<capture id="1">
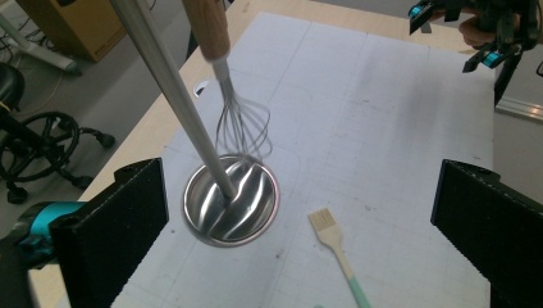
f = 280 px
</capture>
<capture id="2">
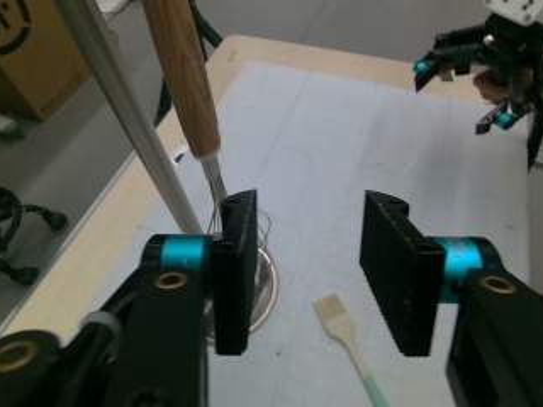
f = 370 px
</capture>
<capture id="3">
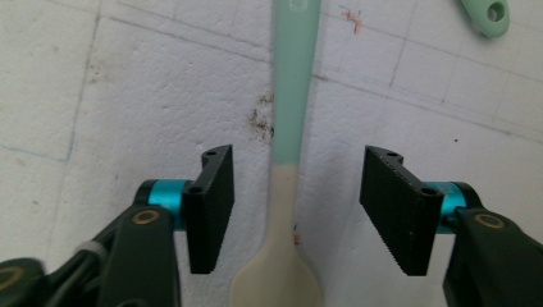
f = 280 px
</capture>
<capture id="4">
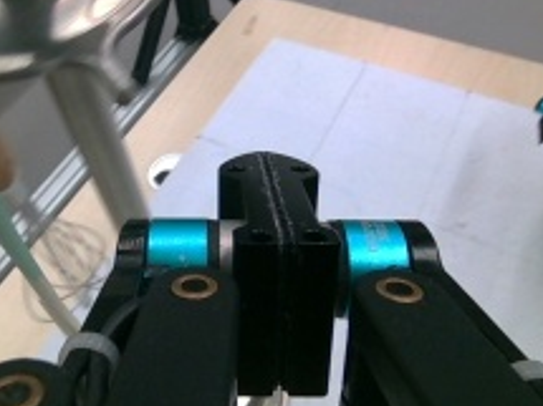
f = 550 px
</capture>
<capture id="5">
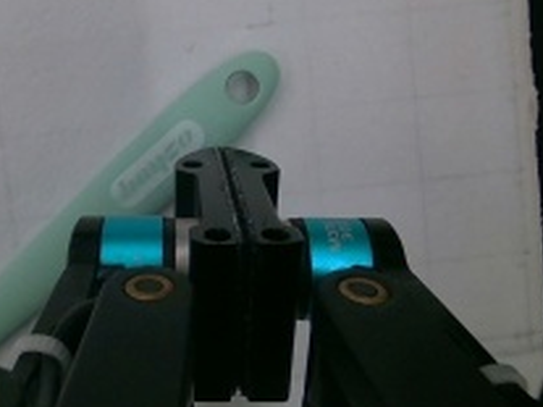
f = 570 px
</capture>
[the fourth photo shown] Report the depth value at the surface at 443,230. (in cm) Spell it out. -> Fifty-five centimetres.
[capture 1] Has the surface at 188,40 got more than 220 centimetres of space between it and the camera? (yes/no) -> No.
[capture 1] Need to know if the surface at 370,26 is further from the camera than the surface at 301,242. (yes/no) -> Yes.
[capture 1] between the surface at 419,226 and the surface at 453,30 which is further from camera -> The surface at 453,30.
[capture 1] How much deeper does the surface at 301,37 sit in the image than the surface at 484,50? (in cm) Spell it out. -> Twenty-six centimetres.
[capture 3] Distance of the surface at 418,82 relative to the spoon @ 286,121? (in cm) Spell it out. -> Six centimetres.
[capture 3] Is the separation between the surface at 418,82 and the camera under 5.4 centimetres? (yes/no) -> No.
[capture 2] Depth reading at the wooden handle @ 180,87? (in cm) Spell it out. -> Sixteen centimetres.
